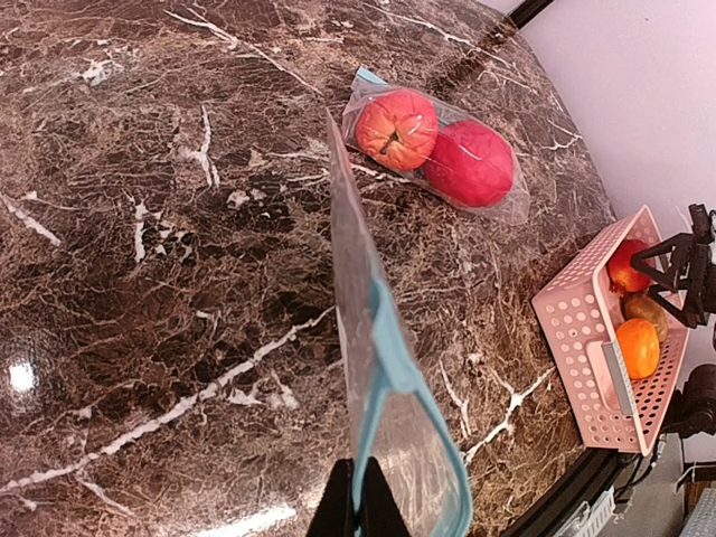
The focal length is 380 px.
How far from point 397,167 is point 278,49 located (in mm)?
158

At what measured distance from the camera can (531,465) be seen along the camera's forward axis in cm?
30.4

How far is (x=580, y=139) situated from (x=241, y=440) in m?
0.673

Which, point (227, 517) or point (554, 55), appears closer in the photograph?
point (227, 517)

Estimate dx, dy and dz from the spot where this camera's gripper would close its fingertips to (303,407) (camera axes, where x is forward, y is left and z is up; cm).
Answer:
(13.9, 3.1, -3.3)

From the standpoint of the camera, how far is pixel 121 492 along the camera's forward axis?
166mm

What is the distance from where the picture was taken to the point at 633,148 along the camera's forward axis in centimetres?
54.4

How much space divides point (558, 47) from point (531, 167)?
1.396 feet

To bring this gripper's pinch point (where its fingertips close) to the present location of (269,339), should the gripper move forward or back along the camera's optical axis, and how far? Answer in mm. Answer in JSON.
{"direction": "forward", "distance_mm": 142}

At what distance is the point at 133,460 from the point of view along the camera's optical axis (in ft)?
0.577

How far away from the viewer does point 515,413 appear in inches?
12.24

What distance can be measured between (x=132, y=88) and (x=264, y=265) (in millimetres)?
171

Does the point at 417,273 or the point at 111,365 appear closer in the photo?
the point at 111,365

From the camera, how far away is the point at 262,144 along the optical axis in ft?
0.890

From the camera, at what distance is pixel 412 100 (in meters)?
0.263

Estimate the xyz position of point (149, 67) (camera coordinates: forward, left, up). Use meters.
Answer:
(0.245, 0.156, 0.159)

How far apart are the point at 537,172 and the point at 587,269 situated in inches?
6.89

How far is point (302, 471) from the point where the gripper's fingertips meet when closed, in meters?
0.148

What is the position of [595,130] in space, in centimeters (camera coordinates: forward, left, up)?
(60.2, -47.8, 26.9)

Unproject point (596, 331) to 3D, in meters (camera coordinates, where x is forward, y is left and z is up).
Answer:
(0.296, -0.226, -0.056)

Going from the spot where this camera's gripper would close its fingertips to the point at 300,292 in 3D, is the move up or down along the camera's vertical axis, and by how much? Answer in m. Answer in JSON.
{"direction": "up", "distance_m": 0.039}

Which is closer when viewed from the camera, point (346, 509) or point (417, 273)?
point (346, 509)

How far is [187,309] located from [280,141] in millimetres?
144

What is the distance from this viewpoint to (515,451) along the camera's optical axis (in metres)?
0.299

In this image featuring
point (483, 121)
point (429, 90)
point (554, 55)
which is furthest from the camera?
point (554, 55)

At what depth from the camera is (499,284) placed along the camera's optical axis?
345 millimetres

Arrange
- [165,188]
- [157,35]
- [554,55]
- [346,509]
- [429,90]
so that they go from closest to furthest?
[346,509] → [165,188] → [157,35] → [429,90] → [554,55]
